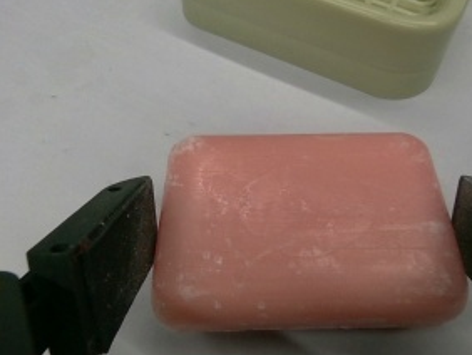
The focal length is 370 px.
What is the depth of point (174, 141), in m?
0.139
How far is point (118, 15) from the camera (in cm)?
17.5
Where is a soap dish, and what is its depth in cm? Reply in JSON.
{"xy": [360, 30], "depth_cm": 13.2}
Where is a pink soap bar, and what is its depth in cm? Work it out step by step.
Location: (305, 241)
Edges: (159, 233), (451, 230)
Size in the image = √((451 - 159)² + (233 - 230)²) = 292 px
Real size ≈ 6.6 cm
Distance = focal length · real size / size in the image = 370 · 6.6 / 292 = 8.4 cm
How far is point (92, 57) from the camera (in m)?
0.161
